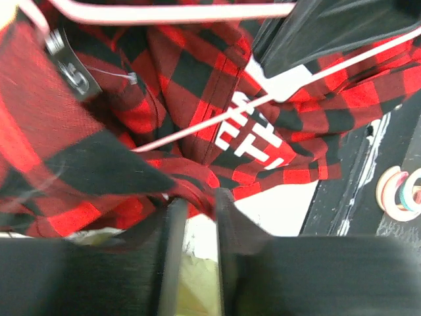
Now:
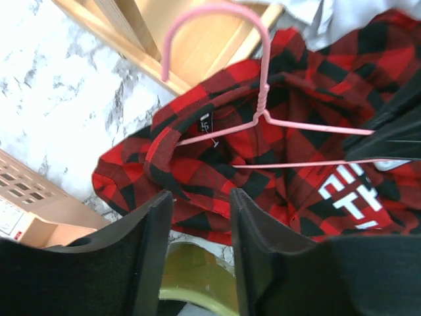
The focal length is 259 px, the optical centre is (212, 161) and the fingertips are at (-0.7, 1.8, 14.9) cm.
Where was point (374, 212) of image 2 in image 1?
[276, 149]
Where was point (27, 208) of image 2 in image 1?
out of view
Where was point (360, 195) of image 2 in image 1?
[258, 135]
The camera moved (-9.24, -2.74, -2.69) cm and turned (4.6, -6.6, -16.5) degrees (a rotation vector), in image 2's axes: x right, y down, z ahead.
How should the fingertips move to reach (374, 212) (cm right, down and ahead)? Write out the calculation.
Same point in image 1: (276, 149)
Lens distortion: small
Corrected for the turn = (276, 149) rotated by (-4.6, 6.6, 16.5) degrees = (306, 193)
Shift in x = 306 - 374 = -68 px
Pixels from centre = 306 - 212 = 94 px
Depth = (focal length · move right - pixels from centre · move ahead) / shift = (259 · (-9.24) - 94 · (-2.69)) / (-68) = (-2393.16 - (-252.86)) / (-68) = -2140.3 / (-68) = 31.5 cm
Right of the camera ≈ 19.9 cm
Down from the camera ≈ 6.3 cm
From the fingertips = (right, down, depth) - fingertips = (19.9, 6.3, 31.5) - (-0.7, 1.8, 14.9) = (20.6, 4.5, 16.6) cm
If I closed now, would that point be between the fingertips? no
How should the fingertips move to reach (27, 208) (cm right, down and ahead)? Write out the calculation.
Same point in image 1: out of view, so can't triangulate
Depth ≈ 27.8 cm
Right of the camera ≈ -20.2 cm
Down from the camera ≈ 5.1 cm
From the fingertips = (right, down, depth) - fingertips = (-20.2, 5.1, 27.8) - (-0.7, 1.8, 14.9) = (-19.5, 3.3, 12.9) cm
If I closed now, would that point be between the fingertips? no
